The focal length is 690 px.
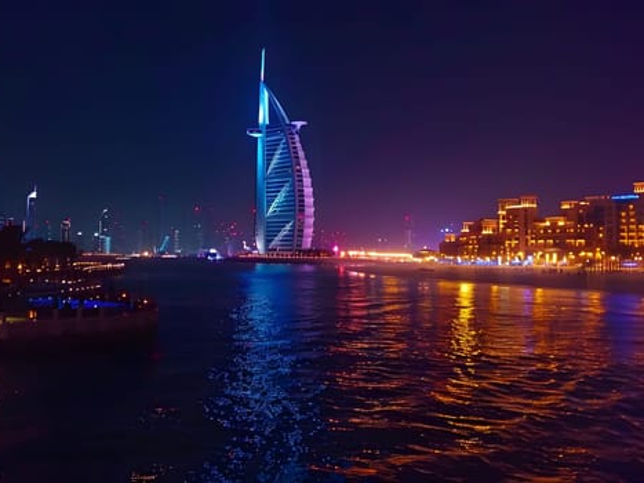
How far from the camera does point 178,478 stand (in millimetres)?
13816

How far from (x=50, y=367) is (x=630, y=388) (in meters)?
19.8

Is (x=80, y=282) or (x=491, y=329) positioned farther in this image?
(x=80, y=282)

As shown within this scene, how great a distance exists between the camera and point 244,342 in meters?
33.1

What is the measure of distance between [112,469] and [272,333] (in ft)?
74.9

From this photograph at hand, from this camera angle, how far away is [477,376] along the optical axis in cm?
2455

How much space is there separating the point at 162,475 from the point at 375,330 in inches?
993

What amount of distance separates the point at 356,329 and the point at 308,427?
21114 millimetres

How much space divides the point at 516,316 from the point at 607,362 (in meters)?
19.5

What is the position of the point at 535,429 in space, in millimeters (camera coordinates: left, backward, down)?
(-5296, -17483, 4679)

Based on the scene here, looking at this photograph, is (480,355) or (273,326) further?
(273,326)

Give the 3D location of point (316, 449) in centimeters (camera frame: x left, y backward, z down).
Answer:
(13, -1590, 478)

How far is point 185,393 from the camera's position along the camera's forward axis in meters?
21.2

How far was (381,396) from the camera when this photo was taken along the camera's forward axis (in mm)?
21181

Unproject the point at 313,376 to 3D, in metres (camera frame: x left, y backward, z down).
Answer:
(0.30, -24.43, 4.76)

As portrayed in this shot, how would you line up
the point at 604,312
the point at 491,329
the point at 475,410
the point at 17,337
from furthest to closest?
the point at 604,312
the point at 491,329
the point at 17,337
the point at 475,410

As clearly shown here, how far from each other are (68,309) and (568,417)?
71.7 feet

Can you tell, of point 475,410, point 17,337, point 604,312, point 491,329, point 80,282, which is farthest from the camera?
point 80,282

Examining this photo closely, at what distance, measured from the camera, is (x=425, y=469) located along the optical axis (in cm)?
1455

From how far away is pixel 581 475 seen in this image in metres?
14.3

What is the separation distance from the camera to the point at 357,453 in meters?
15.6

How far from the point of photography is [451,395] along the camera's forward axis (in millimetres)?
21361
